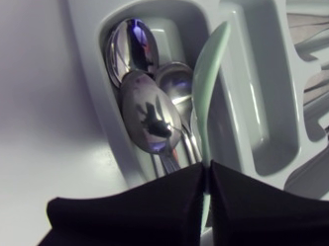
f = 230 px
I'd like the distance from the camera to point (x=190, y=27).
about 122mm
Out of point (x=307, y=137) and point (x=310, y=0), which one is the farther away?
point (x=310, y=0)
Estimate the distance from the camera to point (x=244, y=126).
about 132mm
Has point (x=165, y=134) got more than 70mm of space between it and the camera? True or false?
true
distance camera point (x=101, y=110)
about 111mm
Please report the distance between the lens and point (x=250, y=20).
about 138mm
If I drew a straight line from point (x=101, y=110) to point (x=250, y=20), how long would it be?
about 115mm
